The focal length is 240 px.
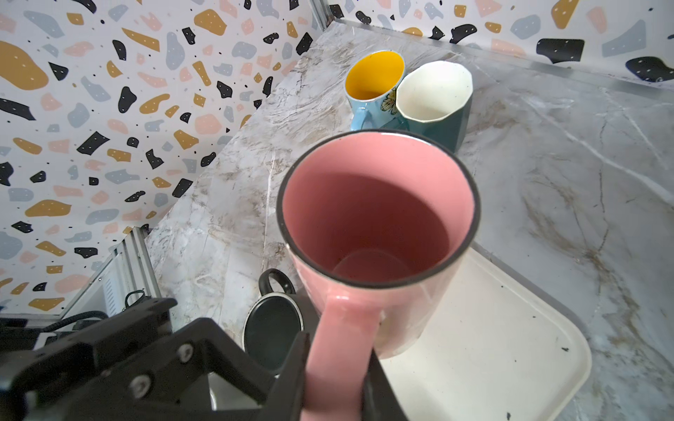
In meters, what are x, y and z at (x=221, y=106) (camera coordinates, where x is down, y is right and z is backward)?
(-0.245, -0.284, -0.610)

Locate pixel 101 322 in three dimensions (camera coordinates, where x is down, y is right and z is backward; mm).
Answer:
(51, -111, -114)

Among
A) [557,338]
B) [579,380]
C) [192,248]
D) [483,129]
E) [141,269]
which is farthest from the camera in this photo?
[141,269]

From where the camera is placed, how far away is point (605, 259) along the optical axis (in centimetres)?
24.8

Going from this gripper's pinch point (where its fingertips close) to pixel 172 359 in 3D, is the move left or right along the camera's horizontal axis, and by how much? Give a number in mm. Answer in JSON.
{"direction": "left", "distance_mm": 73}

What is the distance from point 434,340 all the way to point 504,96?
34.5 centimetres

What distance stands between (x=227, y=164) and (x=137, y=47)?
25.6 cm

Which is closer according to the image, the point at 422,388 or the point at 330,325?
the point at 330,325

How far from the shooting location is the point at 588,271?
0.819 feet

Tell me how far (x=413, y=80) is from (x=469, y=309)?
10.57 inches

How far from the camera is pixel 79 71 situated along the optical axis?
43.1 cm

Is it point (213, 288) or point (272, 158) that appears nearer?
point (213, 288)

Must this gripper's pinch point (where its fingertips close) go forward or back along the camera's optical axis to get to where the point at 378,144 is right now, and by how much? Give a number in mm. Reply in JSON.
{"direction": "forward", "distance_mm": 37}

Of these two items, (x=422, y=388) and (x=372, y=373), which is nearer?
(x=372, y=373)

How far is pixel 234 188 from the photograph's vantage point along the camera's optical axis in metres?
0.521

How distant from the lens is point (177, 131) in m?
0.575

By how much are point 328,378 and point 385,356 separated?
2.55 inches

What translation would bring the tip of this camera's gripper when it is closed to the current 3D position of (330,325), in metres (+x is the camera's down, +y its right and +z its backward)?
(-0.014, 0.001, 0.015)

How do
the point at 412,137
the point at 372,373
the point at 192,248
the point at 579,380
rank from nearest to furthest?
the point at 372,373, the point at 412,137, the point at 579,380, the point at 192,248

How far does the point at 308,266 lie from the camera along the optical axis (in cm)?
8.7

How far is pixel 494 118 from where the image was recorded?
35.1 cm

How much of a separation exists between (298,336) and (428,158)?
3.79 inches

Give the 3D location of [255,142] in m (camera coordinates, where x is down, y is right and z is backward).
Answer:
(-0.144, -0.177, -0.553)

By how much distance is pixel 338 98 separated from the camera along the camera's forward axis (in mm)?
496

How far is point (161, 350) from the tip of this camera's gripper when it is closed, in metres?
0.081

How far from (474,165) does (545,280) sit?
6.13 inches

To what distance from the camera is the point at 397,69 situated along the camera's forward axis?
327mm
